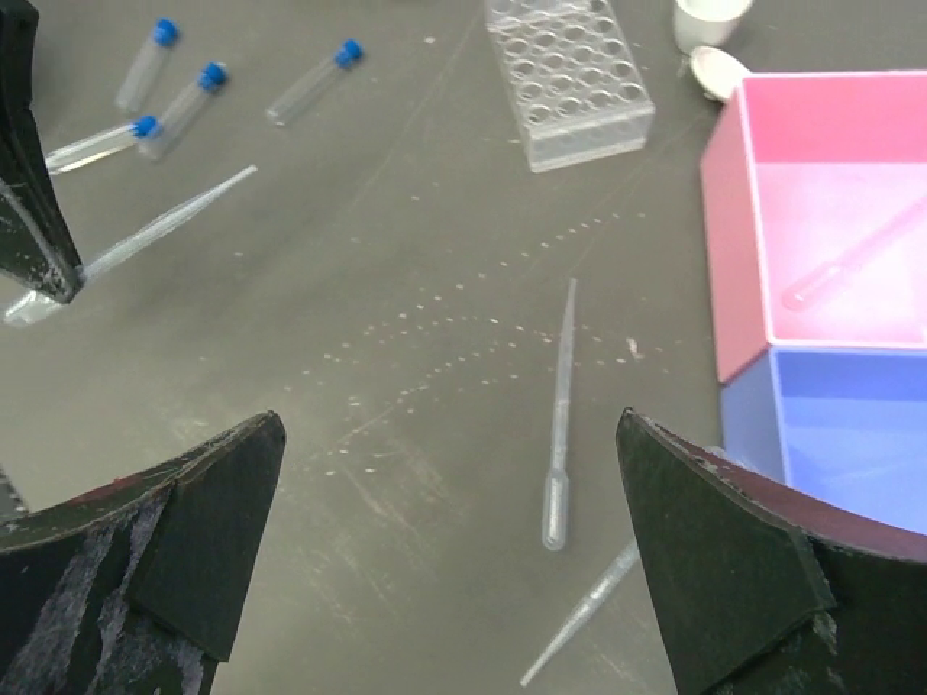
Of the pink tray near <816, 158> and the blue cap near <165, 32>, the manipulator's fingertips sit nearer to the pink tray.
